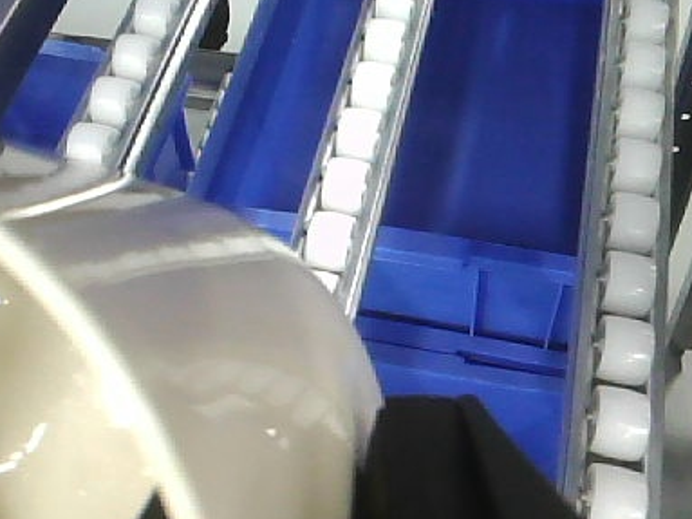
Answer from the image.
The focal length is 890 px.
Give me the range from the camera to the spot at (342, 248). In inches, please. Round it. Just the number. 18
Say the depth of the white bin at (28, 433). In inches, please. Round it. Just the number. 6
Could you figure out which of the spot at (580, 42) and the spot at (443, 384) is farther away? spot at (580, 42)
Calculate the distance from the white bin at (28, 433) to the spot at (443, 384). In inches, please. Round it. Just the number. 27
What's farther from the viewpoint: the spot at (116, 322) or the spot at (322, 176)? spot at (322, 176)
